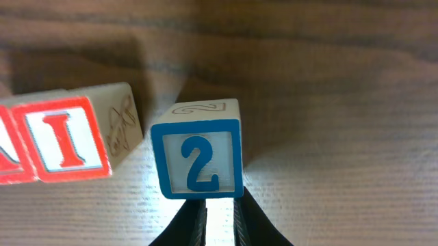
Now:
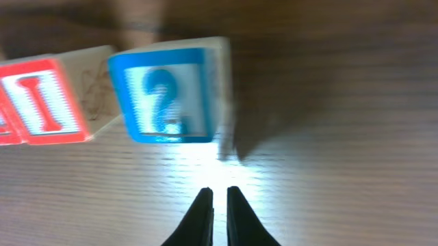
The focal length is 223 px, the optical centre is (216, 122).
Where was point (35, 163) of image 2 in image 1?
[26, 203]
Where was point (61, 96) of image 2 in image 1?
[89, 132]
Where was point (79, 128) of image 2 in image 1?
[102, 164]
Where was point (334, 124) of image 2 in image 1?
[334, 153]
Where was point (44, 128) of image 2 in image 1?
[63, 165]
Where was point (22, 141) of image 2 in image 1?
[36, 178]
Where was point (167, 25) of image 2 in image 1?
[186, 66]
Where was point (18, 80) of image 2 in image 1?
[44, 117]
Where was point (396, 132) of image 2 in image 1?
[387, 159]
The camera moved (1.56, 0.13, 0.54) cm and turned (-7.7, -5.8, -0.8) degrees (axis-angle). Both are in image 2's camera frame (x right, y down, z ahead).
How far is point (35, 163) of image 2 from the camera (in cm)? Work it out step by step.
Match in image 1: (26, 203)
Lens distortion: small
Without the rotation = (26, 203) rotated by (7.7, 5.8, 0.8) degrees = (67, 164)
Disparity in x = 67 - 35 = 32 px
Pixels from centre = 67 - 216 = -149 px
Depth = (focal length × move right - pixels from centre × move ahead) / disparity = (223 × 1.56 - (-149) × 0.54) / 32 = (347.88 - (-80.46)) / 32 = 428.34 / 32 = 13.4 cm
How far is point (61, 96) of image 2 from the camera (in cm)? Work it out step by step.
Match in image 1: (89, 132)
Lens distortion: small
Without the rotation = (89, 132) rotated by (7.7, 5.8, 0.8) degrees = (117, 101)
Disparity in x = 117 - 61 = 56 px
Pixels from centre = 117 - 216 = -99 px
Depth = (focal length × move right - pixels from centre × move ahead) / disparity = (223 × 1.56 - (-99) × 0.54) / 56 = (347.88 - (-53.46)) / 56 = 401.34 / 56 = 7.2 cm
